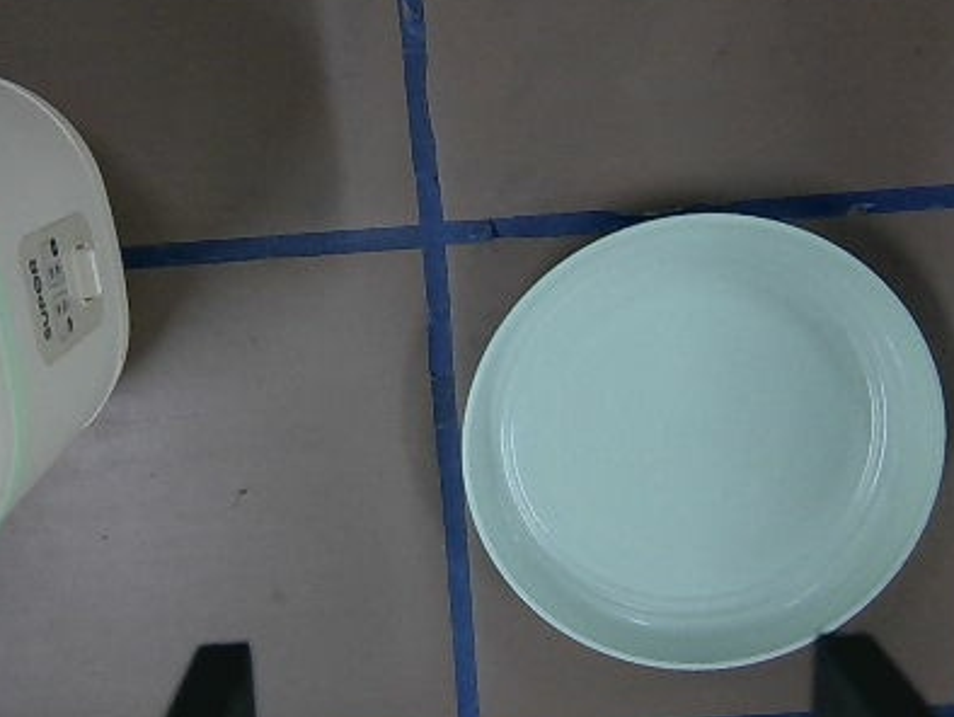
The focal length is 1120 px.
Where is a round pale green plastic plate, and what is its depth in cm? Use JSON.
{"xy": [708, 425], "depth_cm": 48.4}
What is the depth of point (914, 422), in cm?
47.2
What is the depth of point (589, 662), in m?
0.515
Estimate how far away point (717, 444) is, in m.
0.486
